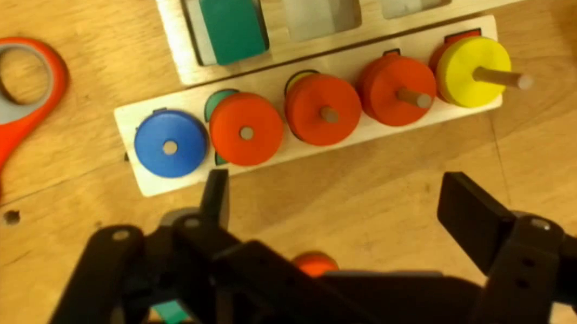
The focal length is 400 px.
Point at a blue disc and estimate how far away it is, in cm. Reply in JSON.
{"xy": [170, 165], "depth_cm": 21.2}
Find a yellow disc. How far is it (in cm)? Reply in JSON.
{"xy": [463, 72], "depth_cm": 20.3}
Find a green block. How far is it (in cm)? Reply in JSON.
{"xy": [233, 24], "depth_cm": 18.4}
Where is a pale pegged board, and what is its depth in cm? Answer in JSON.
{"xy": [154, 184], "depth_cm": 22.5}
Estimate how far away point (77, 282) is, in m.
0.090
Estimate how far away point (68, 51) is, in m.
0.215
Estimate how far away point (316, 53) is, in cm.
21.4
